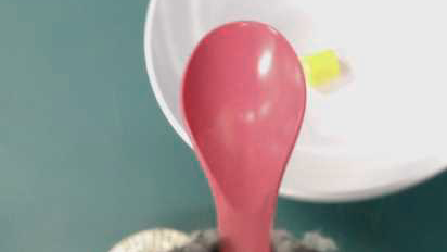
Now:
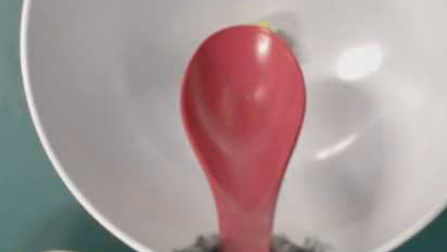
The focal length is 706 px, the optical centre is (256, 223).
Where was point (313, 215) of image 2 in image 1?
[381, 172]
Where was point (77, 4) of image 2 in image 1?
[186, 29]
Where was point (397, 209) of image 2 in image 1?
out of view
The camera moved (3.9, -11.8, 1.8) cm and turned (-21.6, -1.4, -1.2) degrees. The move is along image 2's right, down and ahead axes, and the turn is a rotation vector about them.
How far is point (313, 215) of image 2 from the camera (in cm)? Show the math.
Same point in image 1: (381, 172)
Lens distortion: small
With the camera's turn undone = (381, 172) rotated by (21.6, 1.4, 1.2) degrees = (418, -115)
Parallax in y = -115 - 215 = -330 px
Pixels from centre = -115 - 223 = -338 px
Depth = (focal length * move down - pixels from centre * move ahead) / parallax = (706 * (-11.8) - (-338) * 1.8) / (-330) = (-8330.8 - (-608.4)) / (-330) = -7722.4 / (-330) = 23.4 cm
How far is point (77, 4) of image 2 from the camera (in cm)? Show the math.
Same point in image 1: (186, 29)
Lens distortion: small
With the camera's turn undone = (186, 29) rotated by (21.6, 1.4, 1.2) degrees = (199, -309)
Parallax in y = -309 - 4 = -313 px
Pixels from centre = -309 - 223 = -532 px
Depth = (focal length * move down - pixels from centre * move ahead) / parallax = (706 * (-11.8) - (-532) * 1.8) / (-313) = (-8330.8 - (-957.6)) / (-313) = -7373.2 / (-313) = 23.6 cm
